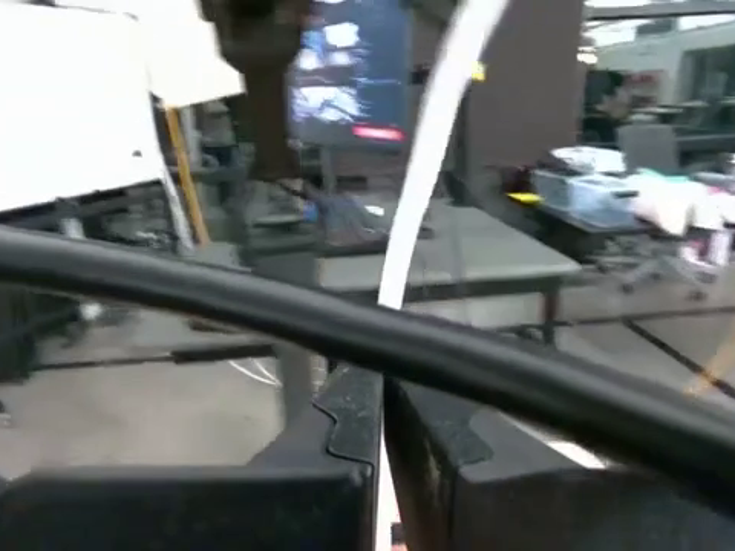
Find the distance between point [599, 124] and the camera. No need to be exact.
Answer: 3.5 m or so.
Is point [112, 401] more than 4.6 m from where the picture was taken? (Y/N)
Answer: N.
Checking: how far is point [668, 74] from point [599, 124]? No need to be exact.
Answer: It comes to 0.6 m.
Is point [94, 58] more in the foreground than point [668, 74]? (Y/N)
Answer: Y.
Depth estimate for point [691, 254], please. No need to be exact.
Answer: 3.6 m.
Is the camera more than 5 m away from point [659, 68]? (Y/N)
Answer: N.
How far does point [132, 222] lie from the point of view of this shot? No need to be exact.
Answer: Looks like 3.2 m.
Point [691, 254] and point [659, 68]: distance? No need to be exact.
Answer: I'd say 1.3 m.
